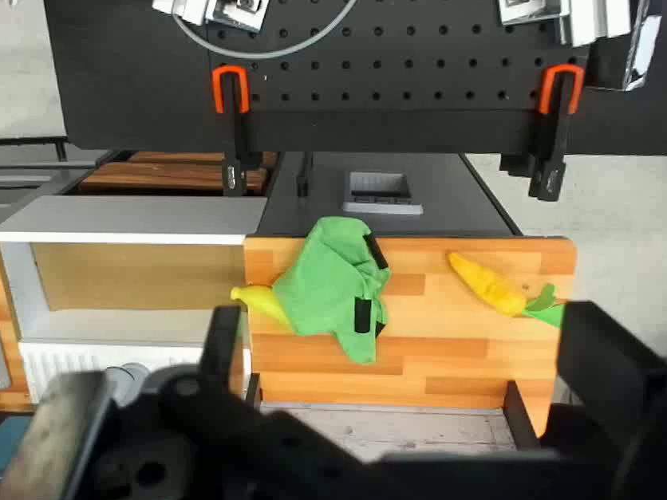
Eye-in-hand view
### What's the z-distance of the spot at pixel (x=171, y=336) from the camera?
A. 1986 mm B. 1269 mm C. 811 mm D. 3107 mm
C

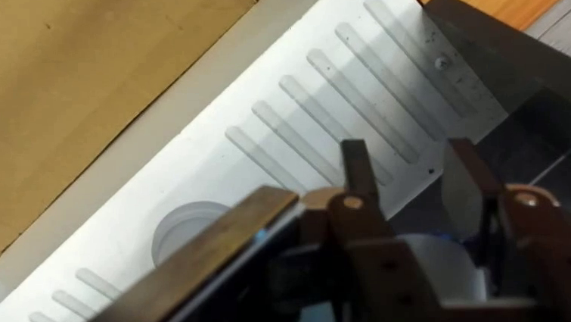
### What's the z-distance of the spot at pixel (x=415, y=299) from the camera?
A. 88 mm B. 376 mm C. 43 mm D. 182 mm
A

